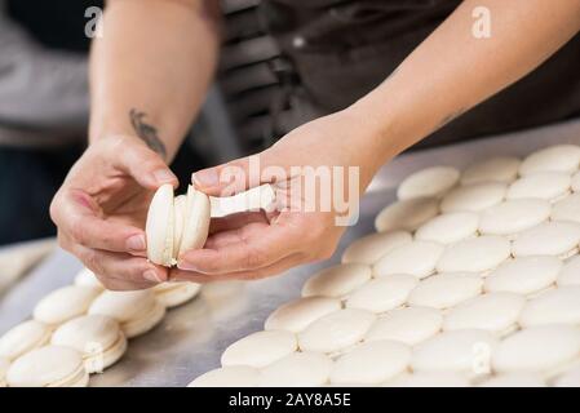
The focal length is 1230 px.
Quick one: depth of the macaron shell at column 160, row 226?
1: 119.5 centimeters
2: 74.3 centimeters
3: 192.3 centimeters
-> 2
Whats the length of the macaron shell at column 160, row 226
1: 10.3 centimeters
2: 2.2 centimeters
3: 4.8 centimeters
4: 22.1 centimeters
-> 3
